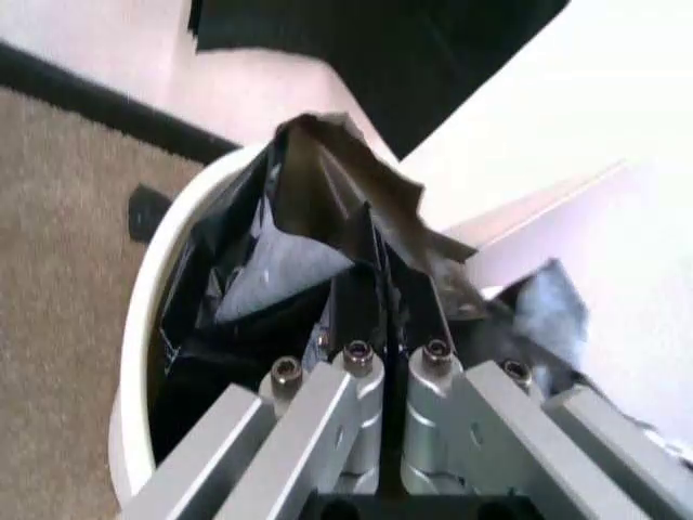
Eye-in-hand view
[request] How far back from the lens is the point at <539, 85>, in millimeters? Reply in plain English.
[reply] The point at <539, 85> has a depth from the camera of 492 millimeters.
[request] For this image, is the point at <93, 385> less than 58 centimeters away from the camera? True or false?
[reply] True.
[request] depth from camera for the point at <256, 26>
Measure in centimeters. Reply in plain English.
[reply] Along the camera's viewing axis, the point at <256, 26> is 32.0 centimeters out.
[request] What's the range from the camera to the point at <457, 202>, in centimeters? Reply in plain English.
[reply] The point at <457, 202> has a depth from the camera of 70.5 centimeters.
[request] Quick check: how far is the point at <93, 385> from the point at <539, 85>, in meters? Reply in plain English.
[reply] The vector from the point at <93, 385> to the point at <539, 85> has a length of 0.623 meters.
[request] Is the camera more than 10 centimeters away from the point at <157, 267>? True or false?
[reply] True.
